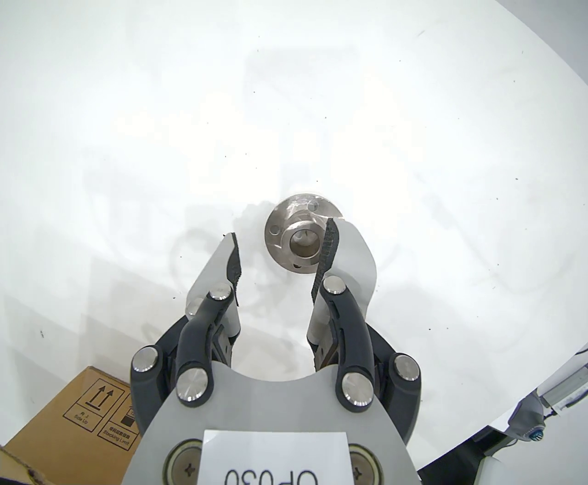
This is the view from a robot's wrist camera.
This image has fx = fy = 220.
how far away is the spot at (132, 278) from the camera in this shot
Give it in centimetres. Reply in plain English.
Answer:
Roughly 18.8 centimetres.
How far is the spot at (170, 310) away from the spot at (139, 284) in centimetres? Reply in plain English.
Answer:
Approximately 3.5 centimetres.
The spot at (71, 14) and the spot at (156, 166): distance in centimetres? Reply in plain English.
Answer:
They're about 14.1 centimetres apart.
Checking: how far is the spot at (67, 132) from my camera right now in centimetres? Reply in plain English.
Answer:
It's about 16.6 centimetres away.
